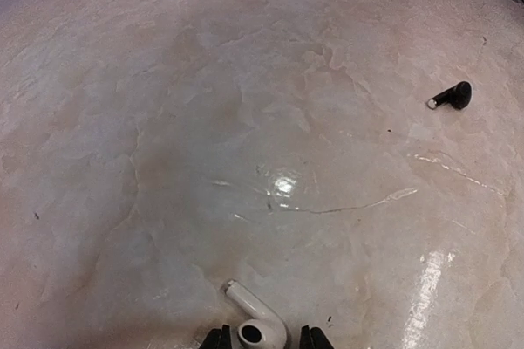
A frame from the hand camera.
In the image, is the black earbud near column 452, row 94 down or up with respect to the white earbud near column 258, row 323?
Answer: up
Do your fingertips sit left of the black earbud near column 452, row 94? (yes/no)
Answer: yes
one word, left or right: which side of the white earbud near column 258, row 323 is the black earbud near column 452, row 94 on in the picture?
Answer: right
